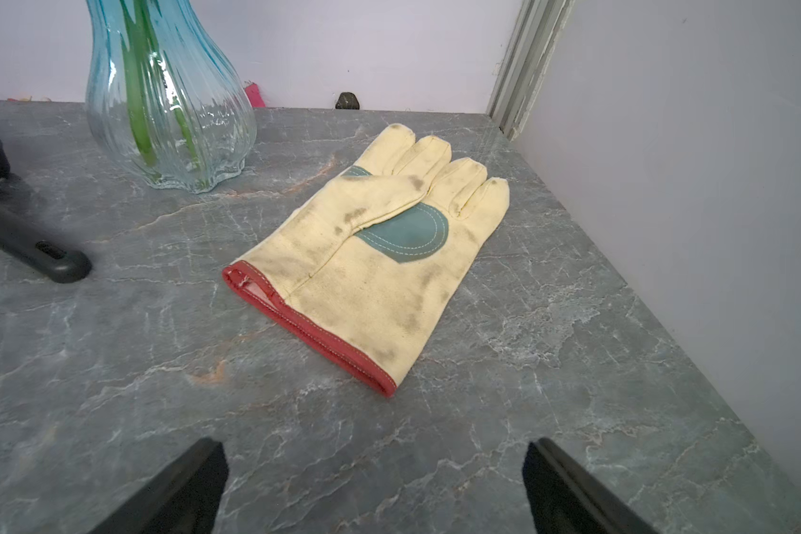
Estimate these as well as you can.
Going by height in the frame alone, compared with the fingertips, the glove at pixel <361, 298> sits higher.
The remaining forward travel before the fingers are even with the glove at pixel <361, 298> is 10.9 cm.
